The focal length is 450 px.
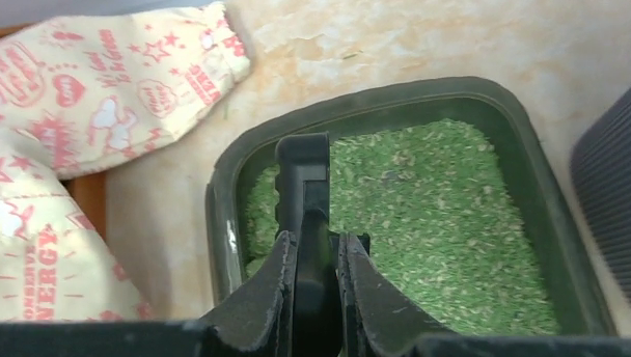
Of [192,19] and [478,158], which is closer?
[478,158]

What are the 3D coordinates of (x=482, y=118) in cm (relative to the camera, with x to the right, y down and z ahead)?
(13.2, -4.7, 35.3)

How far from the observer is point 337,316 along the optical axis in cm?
11.6

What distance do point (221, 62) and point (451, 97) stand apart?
0.754 ft

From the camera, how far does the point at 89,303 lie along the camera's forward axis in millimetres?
289

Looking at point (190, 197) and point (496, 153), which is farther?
point (190, 197)

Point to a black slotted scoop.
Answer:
(307, 219)

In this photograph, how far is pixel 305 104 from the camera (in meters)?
0.43

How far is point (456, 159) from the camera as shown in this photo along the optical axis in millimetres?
388

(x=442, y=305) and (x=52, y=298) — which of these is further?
(x=442, y=305)

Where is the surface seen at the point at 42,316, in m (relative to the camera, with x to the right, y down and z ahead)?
(-0.172, 0.086, 0.280)

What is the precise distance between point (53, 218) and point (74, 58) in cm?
18.0

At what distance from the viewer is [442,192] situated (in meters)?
0.39

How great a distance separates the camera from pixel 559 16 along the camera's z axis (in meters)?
0.43

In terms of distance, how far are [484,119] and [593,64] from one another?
155 millimetres

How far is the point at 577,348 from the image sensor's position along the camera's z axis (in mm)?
34

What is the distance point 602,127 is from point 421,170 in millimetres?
144

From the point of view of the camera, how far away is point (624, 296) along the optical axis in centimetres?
35.5
